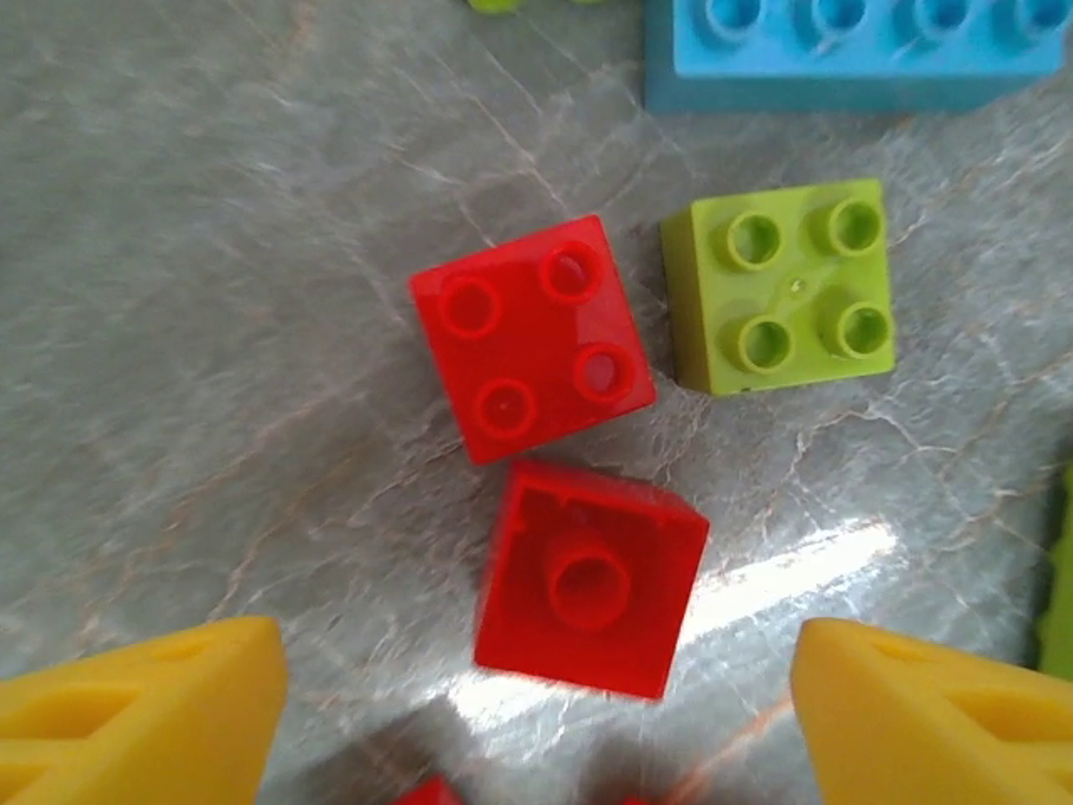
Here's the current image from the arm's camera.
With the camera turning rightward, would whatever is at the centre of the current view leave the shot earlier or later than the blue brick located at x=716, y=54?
Earlier.
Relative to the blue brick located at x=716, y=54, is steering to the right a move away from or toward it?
Toward.
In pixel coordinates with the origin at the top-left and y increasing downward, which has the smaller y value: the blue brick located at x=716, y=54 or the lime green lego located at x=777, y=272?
The blue brick.
